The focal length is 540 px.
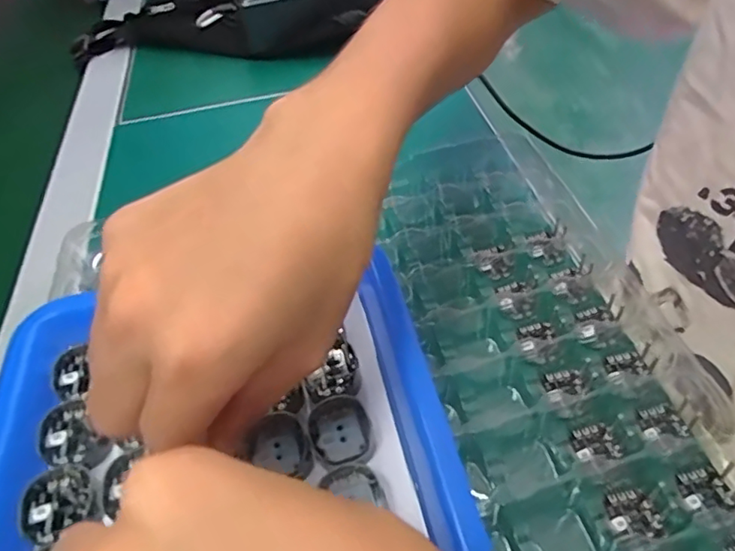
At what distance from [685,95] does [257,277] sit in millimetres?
229

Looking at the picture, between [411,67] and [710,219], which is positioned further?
[710,219]

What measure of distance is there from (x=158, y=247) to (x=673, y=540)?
21.6cm

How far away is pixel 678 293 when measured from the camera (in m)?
0.302

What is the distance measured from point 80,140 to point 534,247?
383 millimetres

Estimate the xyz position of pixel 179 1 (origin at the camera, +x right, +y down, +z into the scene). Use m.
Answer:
(-0.187, -0.274, 0.553)

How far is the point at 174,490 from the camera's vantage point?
12.2cm

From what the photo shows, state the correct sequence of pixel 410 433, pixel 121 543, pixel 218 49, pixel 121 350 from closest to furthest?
pixel 121 543
pixel 121 350
pixel 410 433
pixel 218 49

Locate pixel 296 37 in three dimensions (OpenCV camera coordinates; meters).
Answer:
(-0.064, -0.220, 0.503)

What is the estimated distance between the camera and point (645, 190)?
29.3cm

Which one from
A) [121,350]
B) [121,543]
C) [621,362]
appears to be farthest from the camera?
[621,362]

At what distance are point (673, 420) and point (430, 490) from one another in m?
0.123

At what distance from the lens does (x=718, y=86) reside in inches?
9.37

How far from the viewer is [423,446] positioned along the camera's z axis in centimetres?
20.7

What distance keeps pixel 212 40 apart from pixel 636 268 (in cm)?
44.0

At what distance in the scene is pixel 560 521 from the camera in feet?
0.707

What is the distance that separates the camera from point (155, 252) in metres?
0.158

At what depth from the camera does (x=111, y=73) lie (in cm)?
53.4

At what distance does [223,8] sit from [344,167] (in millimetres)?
418

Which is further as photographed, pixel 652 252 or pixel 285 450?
pixel 652 252

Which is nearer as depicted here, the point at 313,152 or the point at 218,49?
the point at 313,152

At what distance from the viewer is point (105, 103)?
509 millimetres

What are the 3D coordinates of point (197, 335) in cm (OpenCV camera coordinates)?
(-4.3, 1.5, 14.2)
